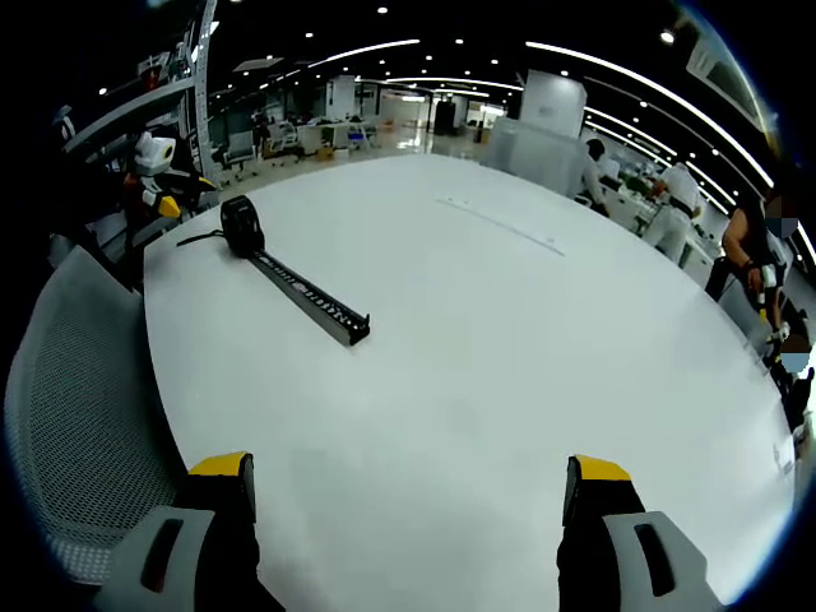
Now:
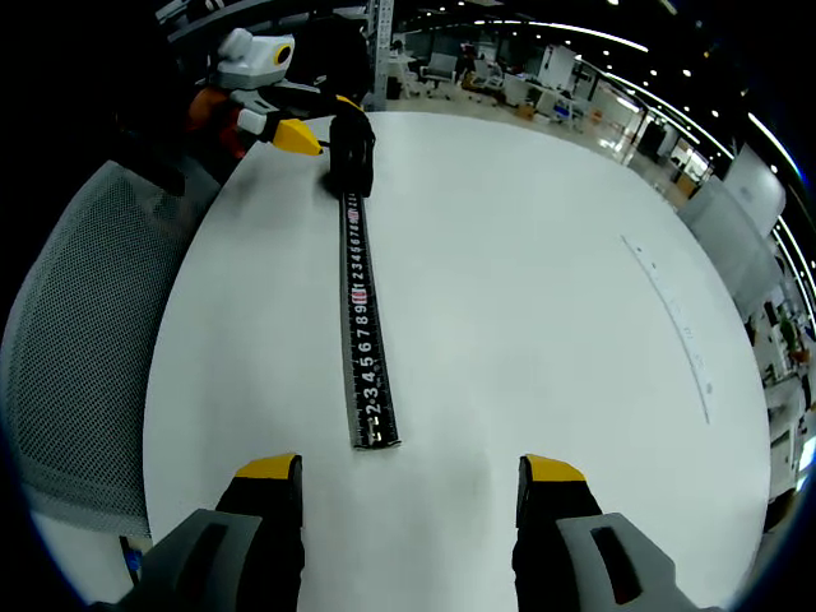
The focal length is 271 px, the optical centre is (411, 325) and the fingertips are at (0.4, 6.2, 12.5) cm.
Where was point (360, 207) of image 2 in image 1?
[265, 257]
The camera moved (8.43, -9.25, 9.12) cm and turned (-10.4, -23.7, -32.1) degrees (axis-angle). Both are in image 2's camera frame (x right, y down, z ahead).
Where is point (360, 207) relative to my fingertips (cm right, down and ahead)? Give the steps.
Same point in image 1: (265, 257)
Lens distortion: too large to triangulate
Depth by eye ≈ 24.4 cm
Right of the camera ≈ -5.1 cm
Down from the camera ≈ -11.7 cm
Offset = (right, down, depth) − fingertips = (-5.1, -11.7, 24.4) − (0.4, 6.2, 12.5) = (-5.5, -17.9, 11.9) cm
Between the fingers? no
